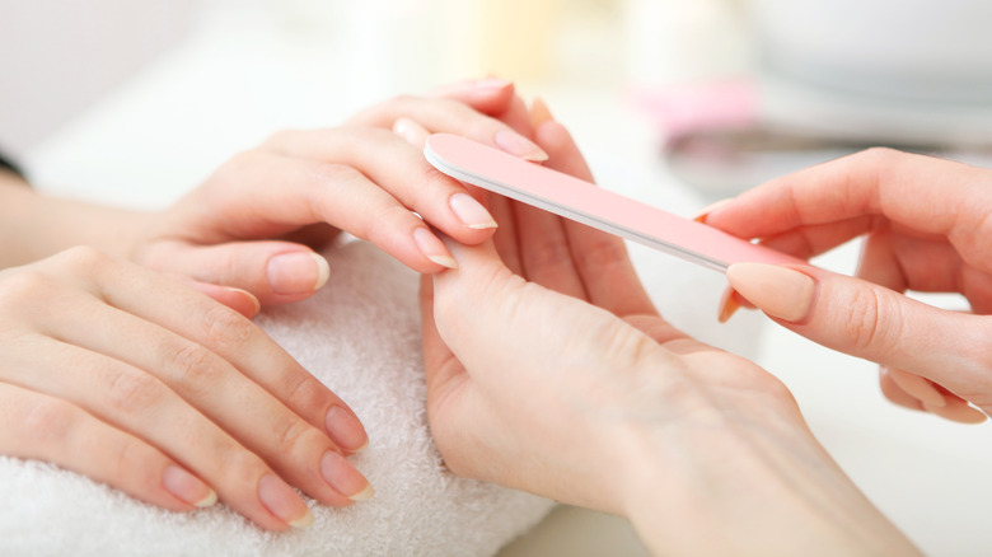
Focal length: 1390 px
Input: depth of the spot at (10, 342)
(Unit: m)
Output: 0.377 metres
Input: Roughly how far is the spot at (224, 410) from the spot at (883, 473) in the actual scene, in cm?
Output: 23.2 centimetres
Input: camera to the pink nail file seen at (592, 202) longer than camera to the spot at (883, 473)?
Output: no
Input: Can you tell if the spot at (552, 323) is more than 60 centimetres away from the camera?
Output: no
